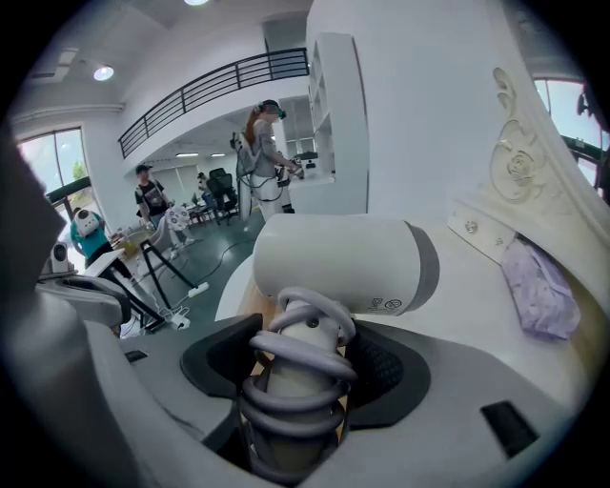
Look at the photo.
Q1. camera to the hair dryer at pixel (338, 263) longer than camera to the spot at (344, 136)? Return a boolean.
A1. false

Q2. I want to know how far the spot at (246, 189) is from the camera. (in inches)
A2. 50.2 in

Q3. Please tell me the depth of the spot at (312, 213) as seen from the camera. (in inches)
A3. 44.2 in

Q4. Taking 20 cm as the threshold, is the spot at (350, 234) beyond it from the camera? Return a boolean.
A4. false

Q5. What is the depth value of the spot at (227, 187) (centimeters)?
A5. 245.4 cm

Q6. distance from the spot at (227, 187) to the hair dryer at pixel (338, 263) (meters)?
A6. 3.018 m

